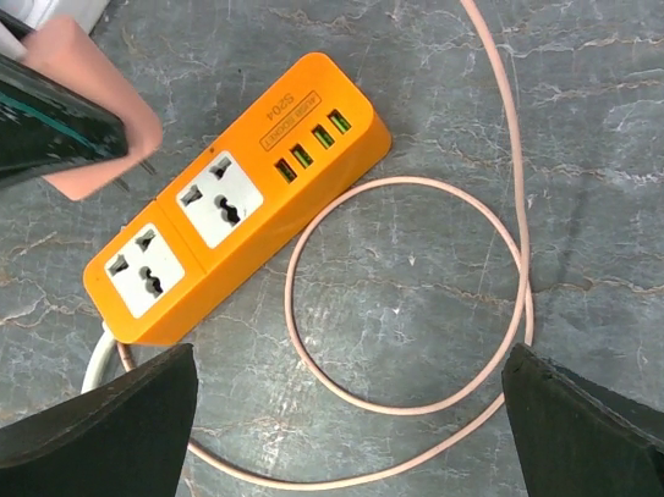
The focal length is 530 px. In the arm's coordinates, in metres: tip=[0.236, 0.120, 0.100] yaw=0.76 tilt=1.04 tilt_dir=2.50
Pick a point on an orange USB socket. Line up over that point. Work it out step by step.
Orange USB socket: at (306, 141)
Spot straight below the gripper: (408, 358)
Offset right in the image ~ -0.037 m
Offset up in the image ~ 0.093 m
Image right, in the arm's axes = (cos(yaw), sin(yaw)) = (cos(0.76), sin(0.76)) = (0.725, 0.689)
Image up, in the arm's axes = (-sin(yaw), cos(yaw)) = (-0.689, 0.725)
Move = offset right * image right + offset up * image up = -0.037 * (0.725, 0.689) + 0.093 * (-0.689, 0.725) = (-0.091, 0.042) m
Goal = tip + move = (0.236, 0.120) + (-0.091, 0.042) = (0.145, 0.162) m
Length of the move = sqrt((-0.091)**2 + 0.042**2) = 0.100 m
Lined up already (within 0.02 m)? 0.100 >= 0.02, so no
